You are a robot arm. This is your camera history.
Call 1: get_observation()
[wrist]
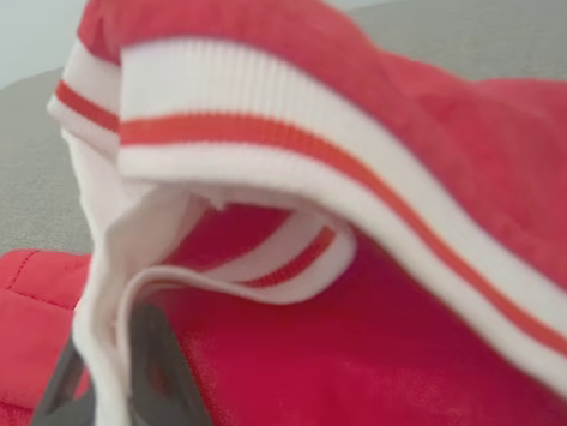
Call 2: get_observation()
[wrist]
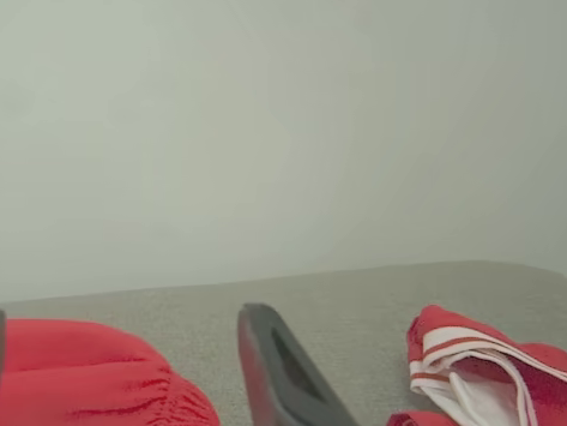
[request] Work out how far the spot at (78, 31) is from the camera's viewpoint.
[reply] 19.8 inches
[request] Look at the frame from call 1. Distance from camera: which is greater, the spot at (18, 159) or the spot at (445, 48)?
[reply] the spot at (18, 159)
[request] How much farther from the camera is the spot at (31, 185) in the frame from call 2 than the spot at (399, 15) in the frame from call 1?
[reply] 5.4 inches
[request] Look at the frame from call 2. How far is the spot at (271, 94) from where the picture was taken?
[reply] 22.1 inches
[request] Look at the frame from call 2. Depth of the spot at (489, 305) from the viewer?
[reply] 17.1 inches
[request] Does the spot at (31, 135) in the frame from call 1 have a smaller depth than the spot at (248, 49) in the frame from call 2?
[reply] yes
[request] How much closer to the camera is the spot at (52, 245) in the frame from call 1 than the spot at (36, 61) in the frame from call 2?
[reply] 8.2 inches
